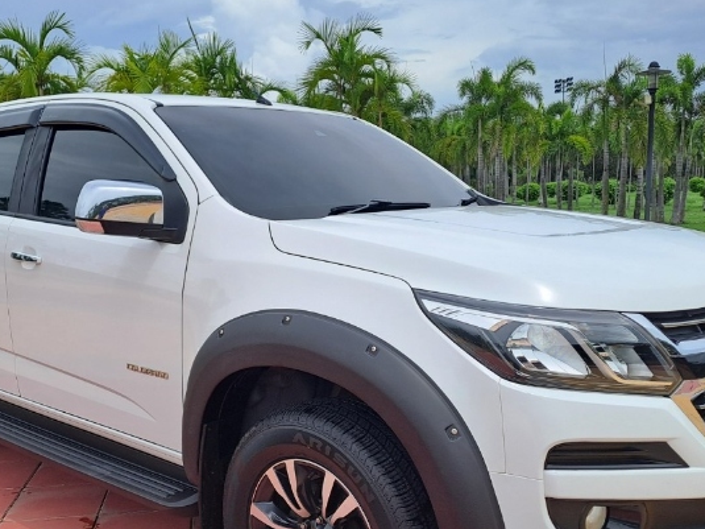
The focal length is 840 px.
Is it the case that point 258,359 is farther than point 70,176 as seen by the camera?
No

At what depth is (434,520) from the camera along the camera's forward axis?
7.09ft

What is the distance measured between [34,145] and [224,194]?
124 centimetres

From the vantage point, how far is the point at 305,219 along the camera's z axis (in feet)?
8.97

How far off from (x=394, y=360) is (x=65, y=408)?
67.1 inches

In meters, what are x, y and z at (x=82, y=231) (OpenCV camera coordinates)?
(-0.99, -0.12, 3.04)

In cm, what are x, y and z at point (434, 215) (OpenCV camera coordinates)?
(28, -17, 293)

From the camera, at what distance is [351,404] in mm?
2349

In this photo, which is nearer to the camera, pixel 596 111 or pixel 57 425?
pixel 57 425

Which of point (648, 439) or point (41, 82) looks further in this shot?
point (41, 82)

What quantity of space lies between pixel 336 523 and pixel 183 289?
0.90m

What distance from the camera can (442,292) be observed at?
7.01 feet

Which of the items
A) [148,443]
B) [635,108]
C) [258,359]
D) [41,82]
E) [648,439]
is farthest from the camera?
[635,108]

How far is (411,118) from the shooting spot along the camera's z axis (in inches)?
2062

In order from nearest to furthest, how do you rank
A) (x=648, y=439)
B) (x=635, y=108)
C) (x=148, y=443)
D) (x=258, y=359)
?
(x=648, y=439) → (x=258, y=359) → (x=148, y=443) → (x=635, y=108)

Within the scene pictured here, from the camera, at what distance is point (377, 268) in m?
2.27

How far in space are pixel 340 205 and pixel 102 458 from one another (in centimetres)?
133

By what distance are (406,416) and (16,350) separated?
206cm

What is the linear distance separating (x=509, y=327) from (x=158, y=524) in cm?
225

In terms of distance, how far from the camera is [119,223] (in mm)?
2679

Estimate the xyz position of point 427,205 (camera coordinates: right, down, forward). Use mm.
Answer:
(289, -227, 3276)

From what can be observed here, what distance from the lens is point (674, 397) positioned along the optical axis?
6.73 ft

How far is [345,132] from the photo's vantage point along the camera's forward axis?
373 cm
